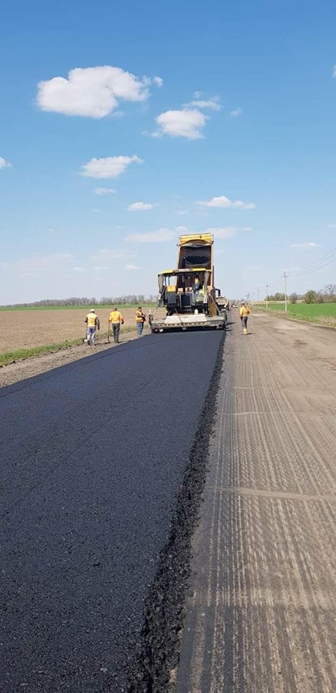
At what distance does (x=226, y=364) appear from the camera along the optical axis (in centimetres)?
1275

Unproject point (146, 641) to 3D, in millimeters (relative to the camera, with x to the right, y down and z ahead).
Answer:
(-100, 1384, 2445)

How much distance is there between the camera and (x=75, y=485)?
4496 millimetres

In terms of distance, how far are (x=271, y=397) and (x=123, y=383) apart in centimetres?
281

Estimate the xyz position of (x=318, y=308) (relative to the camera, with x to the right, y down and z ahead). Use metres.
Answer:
(18.47, -4.65, 63.94)

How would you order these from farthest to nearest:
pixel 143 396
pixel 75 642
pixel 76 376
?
1. pixel 76 376
2. pixel 143 396
3. pixel 75 642

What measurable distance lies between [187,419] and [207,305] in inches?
652

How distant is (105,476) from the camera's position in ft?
15.4

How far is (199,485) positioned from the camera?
14.9 feet

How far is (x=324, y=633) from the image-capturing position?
255 cm

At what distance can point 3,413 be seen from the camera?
7.48 meters

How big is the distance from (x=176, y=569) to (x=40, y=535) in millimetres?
1023

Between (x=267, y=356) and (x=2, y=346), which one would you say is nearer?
(x=267, y=356)

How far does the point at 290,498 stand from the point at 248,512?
46 centimetres

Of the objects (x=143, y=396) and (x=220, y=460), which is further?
(x=143, y=396)

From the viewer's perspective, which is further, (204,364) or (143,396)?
(204,364)

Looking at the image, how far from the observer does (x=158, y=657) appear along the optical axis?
7.73 ft

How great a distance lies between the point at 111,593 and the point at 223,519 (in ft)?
4.17

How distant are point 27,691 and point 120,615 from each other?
614mm

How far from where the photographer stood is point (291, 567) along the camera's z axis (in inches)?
125

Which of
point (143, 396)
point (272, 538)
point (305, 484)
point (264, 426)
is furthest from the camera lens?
point (143, 396)

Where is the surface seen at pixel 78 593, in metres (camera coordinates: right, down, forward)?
(-0.49, 1.35, 2.85)

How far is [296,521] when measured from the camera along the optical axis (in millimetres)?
3838
